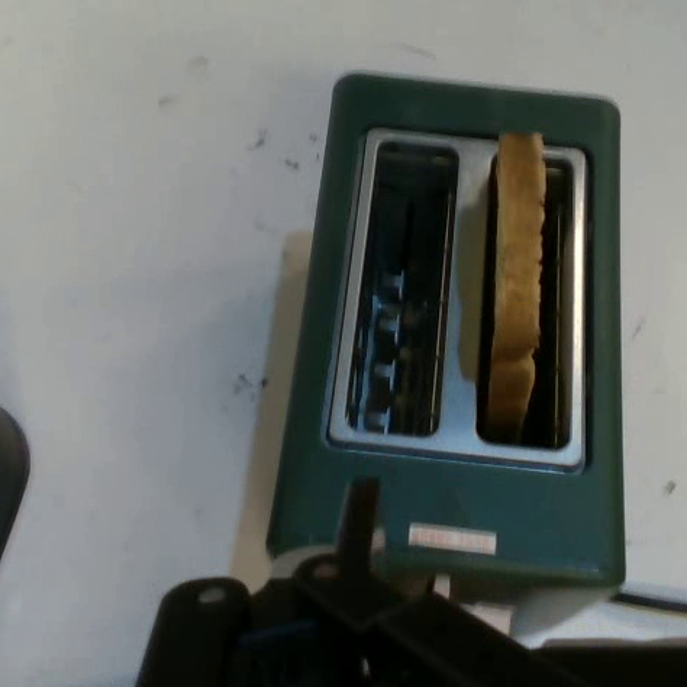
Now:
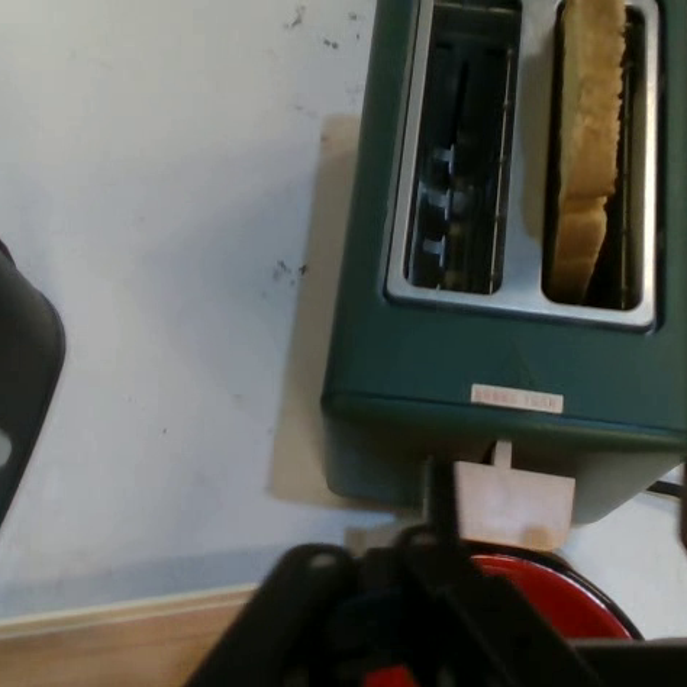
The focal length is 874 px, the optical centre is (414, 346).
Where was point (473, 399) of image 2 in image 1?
[410, 541]
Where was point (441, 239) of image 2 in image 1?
[391, 363]
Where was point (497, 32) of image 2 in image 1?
[438, 178]
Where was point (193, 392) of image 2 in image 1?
[154, 507]
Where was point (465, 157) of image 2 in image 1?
[414, 284]
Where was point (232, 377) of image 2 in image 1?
[193, 492]
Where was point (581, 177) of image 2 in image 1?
[507, 334]
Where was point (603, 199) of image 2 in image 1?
[531, 350]
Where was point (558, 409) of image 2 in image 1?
[492, 547]
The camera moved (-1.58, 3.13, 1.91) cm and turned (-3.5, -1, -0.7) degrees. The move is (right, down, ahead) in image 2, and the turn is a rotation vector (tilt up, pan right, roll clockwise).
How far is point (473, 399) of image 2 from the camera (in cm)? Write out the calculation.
Match in image 1: (410, 541)
Lens distortion: small
With the camera's turn undone = (410, 541) rotated by (3.5, 1, 0.7) degrees = (423, 486)
Disparity in y = 486 - 399 = 87 px
Pixels from centre = 486 - 346 = 140 px
Depth = (focal length * move down - pixels from centre * move ahead) / disparity = (874 * 3.13 - 140 * 1.91) / 87 = (2735.62 - 267.4) / 87 = 2468.22 / 87 = 28.4 cm
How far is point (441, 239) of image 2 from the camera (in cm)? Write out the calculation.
Match in image 1: (391, 363)
Lens distortion: small
With the camera's turn undone = (391, 363) rotated by (3.5, 1, 0.7) degrees = (406, 309)
Disparity in y = 309 - 239 = 70 px
Pixels from centre = 309 - 346 = -37 px
Depth = (focal length * move down - pixels from centre * move ahead) / disparity = (874 * 3.13 - (-37) * 1.91) / 70 = (2735.62 - (-70.67)) / 70 = 2806.29 / 70 = 40.1 cm
